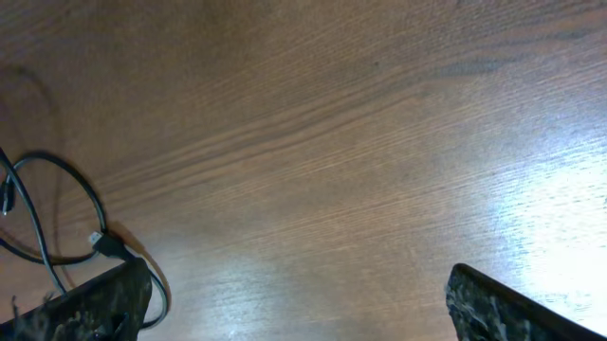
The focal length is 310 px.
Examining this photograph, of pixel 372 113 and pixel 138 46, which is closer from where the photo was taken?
pixel 372 113

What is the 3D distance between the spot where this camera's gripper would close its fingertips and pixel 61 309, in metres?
0.059

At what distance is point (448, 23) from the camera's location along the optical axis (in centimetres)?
20.4

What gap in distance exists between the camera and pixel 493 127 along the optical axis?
0.716ft

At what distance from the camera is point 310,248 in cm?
28.5

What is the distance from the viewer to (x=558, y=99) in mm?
204

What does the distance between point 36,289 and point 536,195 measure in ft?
1.854

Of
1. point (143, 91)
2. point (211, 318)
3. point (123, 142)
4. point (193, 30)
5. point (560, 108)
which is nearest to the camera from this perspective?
point (560, 108)

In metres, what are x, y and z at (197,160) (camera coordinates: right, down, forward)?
(-0.094, -0.008, 0.281)

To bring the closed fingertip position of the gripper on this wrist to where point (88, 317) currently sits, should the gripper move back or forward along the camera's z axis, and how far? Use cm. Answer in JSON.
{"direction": "back", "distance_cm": 2.9}

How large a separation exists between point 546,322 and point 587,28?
0.215m

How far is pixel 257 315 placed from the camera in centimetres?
32.7

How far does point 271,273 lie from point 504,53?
0.264m

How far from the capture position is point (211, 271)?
1.053 feet

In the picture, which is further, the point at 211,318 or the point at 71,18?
the point at 211,318

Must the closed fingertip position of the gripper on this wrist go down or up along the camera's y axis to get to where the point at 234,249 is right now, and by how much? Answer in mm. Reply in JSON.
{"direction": "down", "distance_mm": 45}

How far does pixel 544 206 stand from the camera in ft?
0.748

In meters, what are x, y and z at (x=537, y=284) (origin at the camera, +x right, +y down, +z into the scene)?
(0.194, 0.095, 0.249)

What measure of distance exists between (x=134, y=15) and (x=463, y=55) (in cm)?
25.5

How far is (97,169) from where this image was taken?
31.1 cm

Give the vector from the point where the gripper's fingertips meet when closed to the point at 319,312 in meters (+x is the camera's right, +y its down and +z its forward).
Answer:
(0.019, 0.109, 0.213)

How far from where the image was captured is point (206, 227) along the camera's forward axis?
0.997 feet

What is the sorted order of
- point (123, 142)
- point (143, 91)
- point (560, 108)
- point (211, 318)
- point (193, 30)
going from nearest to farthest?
point (560, 108)
point (193, 30)
point (143, 91)
point (123, 142)
point (211, 318)

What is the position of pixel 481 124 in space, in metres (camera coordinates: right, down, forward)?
(0.130, -0.032, 0.219)

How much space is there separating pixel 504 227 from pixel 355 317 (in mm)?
158

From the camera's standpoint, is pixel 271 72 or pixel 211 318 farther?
pixel 211 318

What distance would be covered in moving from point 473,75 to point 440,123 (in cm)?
3.8
